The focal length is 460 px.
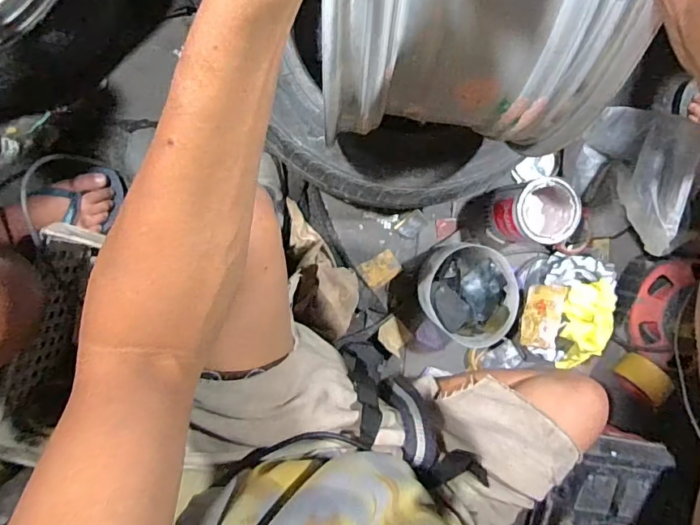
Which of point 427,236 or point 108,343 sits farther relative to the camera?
point 427,236

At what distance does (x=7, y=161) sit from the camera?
2.491ft

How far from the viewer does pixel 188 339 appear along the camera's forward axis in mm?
284

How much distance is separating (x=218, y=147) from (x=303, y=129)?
41.5 centimetres

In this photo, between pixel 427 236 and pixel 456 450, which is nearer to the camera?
pixel 456 450

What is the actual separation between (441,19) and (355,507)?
0.367 meters

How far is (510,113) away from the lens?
446 mm

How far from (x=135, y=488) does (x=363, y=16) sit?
1.101 feet

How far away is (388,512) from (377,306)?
453mm

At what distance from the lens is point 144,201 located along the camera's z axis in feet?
0.791

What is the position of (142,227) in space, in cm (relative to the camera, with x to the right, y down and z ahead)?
(-11.0, -1.9, 24.5)

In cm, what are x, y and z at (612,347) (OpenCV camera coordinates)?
(52.2, 16.8, 91.6)

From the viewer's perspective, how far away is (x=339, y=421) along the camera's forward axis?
0.464 metres

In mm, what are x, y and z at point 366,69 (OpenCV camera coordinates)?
(14, -159, 381)

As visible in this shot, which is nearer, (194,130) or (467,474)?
(194,130)

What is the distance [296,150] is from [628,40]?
0.400 m

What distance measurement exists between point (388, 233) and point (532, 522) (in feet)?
1.698

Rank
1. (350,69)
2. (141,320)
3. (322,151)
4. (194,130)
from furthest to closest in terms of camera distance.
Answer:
1. (322,151)
2. (350,69)
3. (141,320)
4. (194,130)

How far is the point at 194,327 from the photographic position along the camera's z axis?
284mm

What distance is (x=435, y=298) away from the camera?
0.793 meters

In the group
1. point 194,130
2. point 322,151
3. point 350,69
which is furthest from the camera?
point 322,151

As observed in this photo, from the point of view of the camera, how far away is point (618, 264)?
0.852 metres

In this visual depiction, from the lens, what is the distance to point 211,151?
23.3cm
